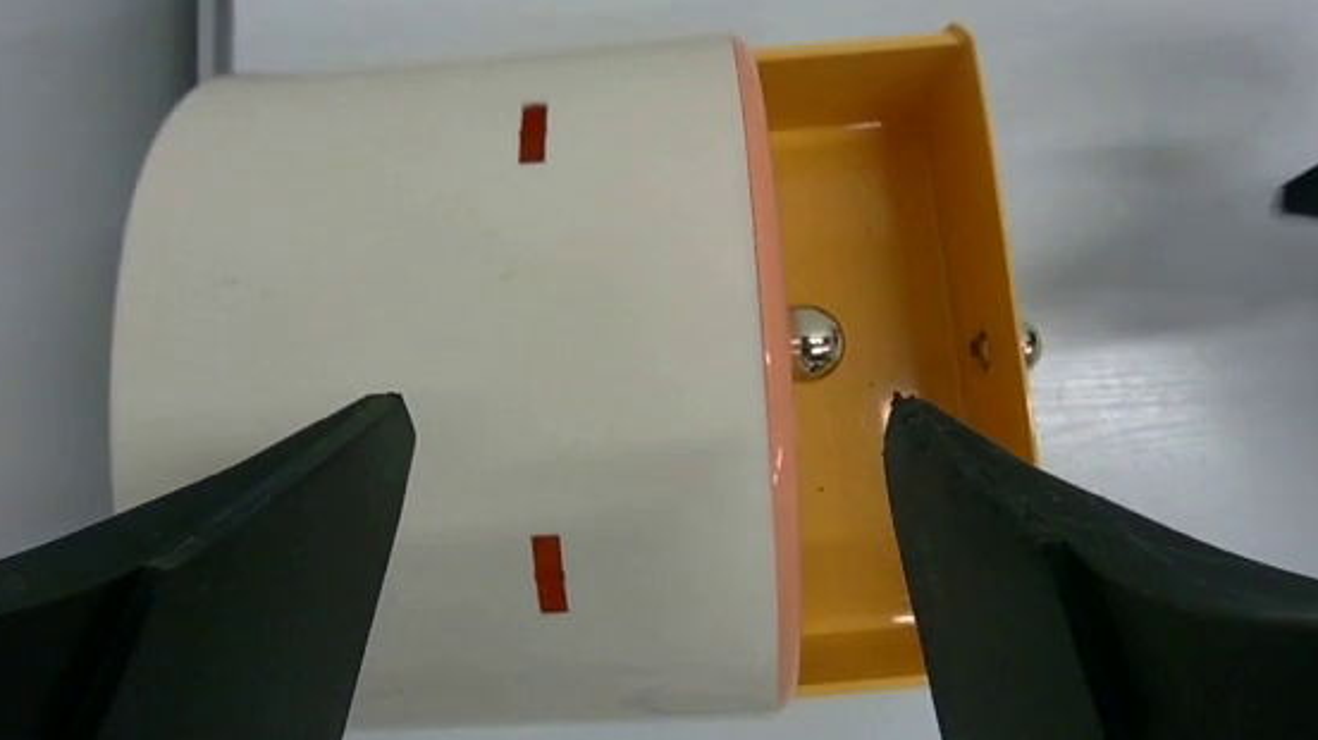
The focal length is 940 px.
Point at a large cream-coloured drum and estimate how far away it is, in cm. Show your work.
Pixel: (524, 244)
Opposite edges: (113, 418), (787, 371)
Size in pixels = √((787 − 113)² + (418 − 371)²) = 676 px
Real size ≈ 16.7 cm
Distance = focal length × real size / size in pixels = 940 × 16.7 / 676 = 23.2 cm
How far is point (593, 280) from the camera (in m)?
0.234
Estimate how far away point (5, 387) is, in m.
0.445
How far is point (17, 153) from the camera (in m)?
0.459
